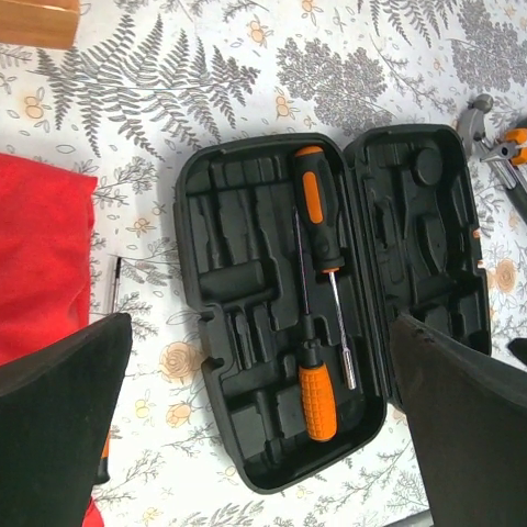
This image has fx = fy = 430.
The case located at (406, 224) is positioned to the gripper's right.
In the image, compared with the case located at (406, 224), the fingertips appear lower.
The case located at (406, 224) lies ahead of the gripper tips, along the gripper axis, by 20.4 centimetres.
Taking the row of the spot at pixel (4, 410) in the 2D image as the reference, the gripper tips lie above it.
